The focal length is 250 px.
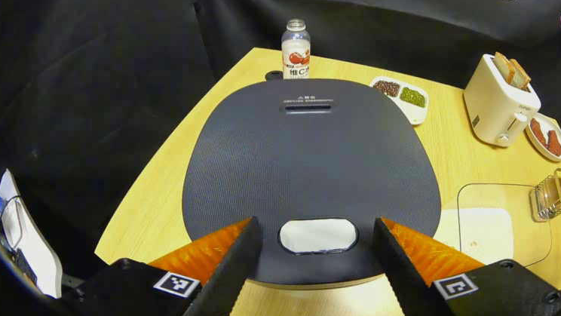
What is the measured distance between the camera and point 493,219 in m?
0.28

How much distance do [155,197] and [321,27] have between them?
2.170ft

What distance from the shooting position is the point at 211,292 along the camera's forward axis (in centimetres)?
8.2

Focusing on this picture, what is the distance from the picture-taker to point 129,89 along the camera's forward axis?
2.084 feet

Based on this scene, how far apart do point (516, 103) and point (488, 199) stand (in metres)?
0.21

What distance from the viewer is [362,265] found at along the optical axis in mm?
149

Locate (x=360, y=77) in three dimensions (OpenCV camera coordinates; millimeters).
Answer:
(198, -231, 552)

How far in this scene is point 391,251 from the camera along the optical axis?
0.371 feet

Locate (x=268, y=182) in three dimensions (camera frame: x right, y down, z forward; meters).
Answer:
(-0.010, 0.023, 0.196)

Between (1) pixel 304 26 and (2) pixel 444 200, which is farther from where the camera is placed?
(1) pixel 304 26

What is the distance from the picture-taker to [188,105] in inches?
34.65

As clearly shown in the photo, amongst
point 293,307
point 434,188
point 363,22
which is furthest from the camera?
point 363,22

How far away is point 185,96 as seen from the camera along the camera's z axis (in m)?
0.84

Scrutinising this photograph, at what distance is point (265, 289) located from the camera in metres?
0.28

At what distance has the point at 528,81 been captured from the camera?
0.859 ft

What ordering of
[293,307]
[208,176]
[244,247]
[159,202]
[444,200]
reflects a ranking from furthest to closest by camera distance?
[159,202] → [444,200] → [293,307] → [208,176] → [244,247]

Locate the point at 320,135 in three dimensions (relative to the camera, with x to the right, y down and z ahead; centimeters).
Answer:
(3.7, -2.3, 21.8)

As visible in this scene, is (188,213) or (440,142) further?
(440,142)

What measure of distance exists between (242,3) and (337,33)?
0.34m

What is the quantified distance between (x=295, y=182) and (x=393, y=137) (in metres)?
0.10

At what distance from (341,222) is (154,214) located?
1.085 feet

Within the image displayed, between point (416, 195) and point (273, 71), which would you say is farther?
point (273, 71)

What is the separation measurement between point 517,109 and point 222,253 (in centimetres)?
50.7
